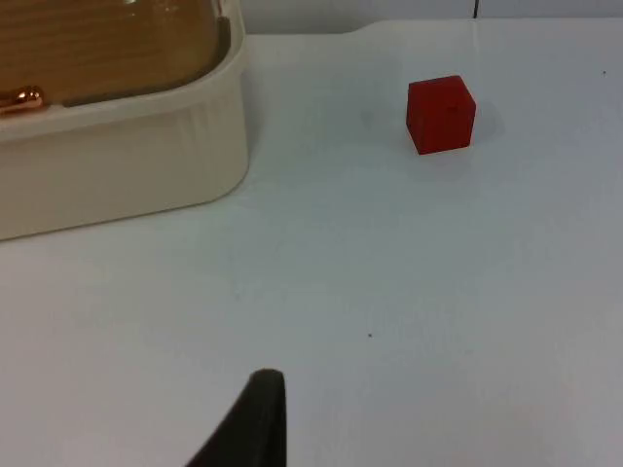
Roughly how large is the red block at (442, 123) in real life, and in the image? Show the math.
Real span ≈ 6.7 cm
Edge pixels: (434, 79), (447, 150)
Apparent span = √((447 − 434)² + (150 − 79)²) = 72 px
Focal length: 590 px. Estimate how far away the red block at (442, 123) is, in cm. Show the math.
Distance = focal length × real span ÷ apparent span = 590 × 6.7 ÷ 72 = 54.9 cm
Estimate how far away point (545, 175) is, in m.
0.540
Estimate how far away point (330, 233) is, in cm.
51.4
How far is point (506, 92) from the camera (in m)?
0.624
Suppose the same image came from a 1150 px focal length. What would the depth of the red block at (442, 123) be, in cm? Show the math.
Distance = focal length × real span ÷ apparent span = 1150 × 6.7 ÷ 72 = 107.0 cm
